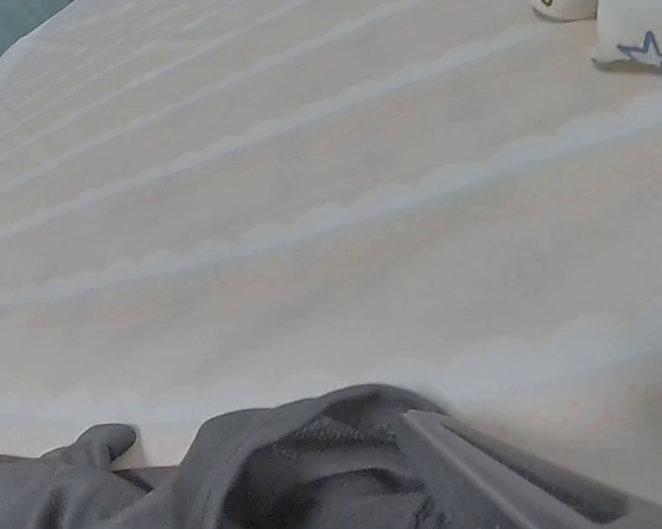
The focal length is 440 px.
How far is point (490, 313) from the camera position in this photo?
14.7cm

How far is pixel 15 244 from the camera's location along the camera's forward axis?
0.286m

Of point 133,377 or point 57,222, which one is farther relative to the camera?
point 57,222

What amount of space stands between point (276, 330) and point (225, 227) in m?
0.066

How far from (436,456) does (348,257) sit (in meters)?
0.099

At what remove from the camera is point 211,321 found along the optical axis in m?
0.183

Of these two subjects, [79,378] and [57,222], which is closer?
[79,378]

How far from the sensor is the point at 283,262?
18.7 cm

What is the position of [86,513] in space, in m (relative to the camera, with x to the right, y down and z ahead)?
(-0.074, 0.085, 0.123)

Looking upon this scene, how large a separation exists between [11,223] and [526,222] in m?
0.367

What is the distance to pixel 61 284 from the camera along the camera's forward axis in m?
0.235

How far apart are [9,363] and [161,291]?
111 mm

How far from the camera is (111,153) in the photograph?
305 mm

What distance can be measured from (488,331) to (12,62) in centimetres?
118.5

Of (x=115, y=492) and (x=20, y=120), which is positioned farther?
(x=20, y=120)

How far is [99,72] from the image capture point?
44.1cm

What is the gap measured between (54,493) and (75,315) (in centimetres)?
11.0

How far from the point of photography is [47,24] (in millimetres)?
928

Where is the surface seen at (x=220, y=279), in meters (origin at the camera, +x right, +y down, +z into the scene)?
(-0.048, 0.007, 0.195)

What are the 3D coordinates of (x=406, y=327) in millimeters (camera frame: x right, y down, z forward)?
(25, 21, 154)

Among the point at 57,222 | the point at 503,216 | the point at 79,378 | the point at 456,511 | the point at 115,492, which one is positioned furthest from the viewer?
the point at 57,222

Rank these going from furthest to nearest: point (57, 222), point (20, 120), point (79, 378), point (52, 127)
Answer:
point (20, 120) > point (52, 127) > point (57, 222) > point (79, 378)

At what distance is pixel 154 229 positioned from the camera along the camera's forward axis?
0.761 ft
